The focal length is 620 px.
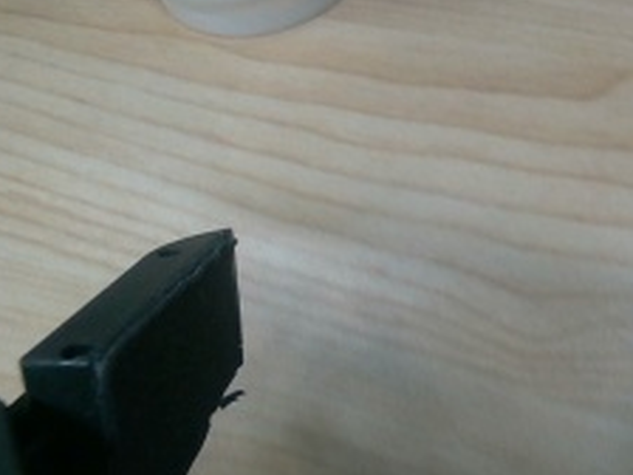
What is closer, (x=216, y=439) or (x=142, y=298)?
(x=142, y=298)

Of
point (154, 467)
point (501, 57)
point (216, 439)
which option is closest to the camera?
point (154, 467)

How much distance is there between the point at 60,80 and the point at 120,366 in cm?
13.4

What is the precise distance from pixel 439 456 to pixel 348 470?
16 millimetres

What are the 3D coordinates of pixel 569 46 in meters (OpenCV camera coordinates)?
(0.064, -0.049, 0.148)

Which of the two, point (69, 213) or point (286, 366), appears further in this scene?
point (69, 213)

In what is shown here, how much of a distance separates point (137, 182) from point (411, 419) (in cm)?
8.6

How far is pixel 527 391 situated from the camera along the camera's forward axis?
105mm

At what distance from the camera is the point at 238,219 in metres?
0.14

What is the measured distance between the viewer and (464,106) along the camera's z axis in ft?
0.47

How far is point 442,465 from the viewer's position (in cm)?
10.2

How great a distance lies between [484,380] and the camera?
0.355 feet

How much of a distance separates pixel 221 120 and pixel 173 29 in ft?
0.14

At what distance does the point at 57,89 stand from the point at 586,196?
0.14 m

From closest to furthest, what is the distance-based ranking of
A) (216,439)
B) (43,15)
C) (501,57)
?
(216,439) → (501,57) → (43,15)

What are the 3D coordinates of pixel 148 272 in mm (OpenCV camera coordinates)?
(-21, 5, 83)

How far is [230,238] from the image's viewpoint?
0.09 metres

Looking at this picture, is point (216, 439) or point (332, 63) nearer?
point (216, 439)

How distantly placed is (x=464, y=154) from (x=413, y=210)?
19 millimetres

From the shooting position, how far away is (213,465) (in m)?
0.11

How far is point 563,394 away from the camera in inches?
4.07

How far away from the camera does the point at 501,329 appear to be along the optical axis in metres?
0.11

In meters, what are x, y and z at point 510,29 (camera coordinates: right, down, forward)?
(0.051, -0.055, 0.155)
